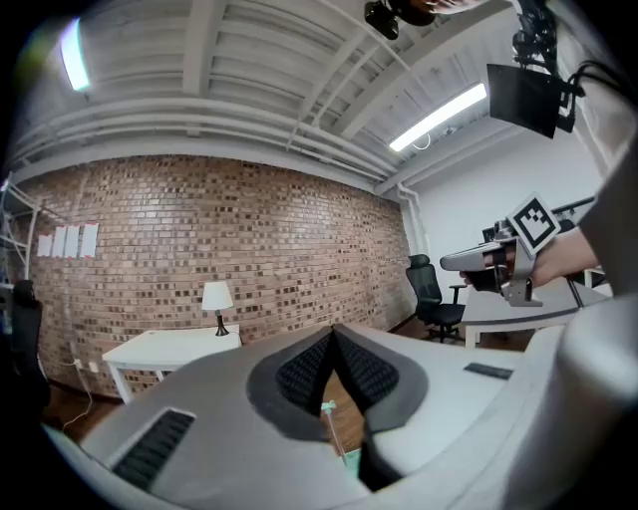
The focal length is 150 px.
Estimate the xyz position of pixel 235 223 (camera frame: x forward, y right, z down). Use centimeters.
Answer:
(117.7, -78.3, -24.1)

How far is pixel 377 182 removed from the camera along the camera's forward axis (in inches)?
94.34

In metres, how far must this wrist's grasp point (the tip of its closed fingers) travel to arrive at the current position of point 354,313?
1.739

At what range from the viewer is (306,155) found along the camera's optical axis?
172.1cm

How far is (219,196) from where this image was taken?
1.123 metres

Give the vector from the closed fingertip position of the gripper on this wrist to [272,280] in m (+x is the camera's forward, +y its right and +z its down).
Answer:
(1.163, -0.481, 0.206)

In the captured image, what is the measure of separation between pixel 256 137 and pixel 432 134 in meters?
2.354

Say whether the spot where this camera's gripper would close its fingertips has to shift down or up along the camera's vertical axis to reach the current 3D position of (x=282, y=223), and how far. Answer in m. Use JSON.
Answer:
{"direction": "up", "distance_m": 0.324}

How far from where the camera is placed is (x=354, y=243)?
1883 millimetres

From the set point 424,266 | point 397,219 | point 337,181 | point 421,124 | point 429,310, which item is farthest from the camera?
point 397,219

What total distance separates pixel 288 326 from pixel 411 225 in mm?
2662

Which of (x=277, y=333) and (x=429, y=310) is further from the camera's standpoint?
(x=429, y=310)

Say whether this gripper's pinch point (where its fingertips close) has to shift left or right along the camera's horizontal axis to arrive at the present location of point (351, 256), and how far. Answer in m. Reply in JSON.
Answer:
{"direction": "right", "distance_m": 0.303}

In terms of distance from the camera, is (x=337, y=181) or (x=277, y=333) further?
(x=337, y=181)

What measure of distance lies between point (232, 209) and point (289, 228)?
557 mm

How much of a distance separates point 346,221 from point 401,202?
1.643 m

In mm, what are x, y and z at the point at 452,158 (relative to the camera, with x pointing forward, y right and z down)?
(1442, 1667, -1227)

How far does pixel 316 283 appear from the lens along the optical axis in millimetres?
1499

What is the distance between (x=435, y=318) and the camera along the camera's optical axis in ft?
4.063

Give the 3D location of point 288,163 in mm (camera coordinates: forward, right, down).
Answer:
(1553, -430, -1006)

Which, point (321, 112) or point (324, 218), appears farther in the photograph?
point (324, 218)

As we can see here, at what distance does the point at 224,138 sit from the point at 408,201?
2784 mm

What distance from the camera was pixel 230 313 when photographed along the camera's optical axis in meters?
1.030

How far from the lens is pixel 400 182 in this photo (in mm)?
2015

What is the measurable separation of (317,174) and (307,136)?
1.636ft

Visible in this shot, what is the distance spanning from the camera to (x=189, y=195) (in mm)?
973

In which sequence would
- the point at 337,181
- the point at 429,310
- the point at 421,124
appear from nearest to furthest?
the point at 421,124, the point at 429,310, the point at 337,181
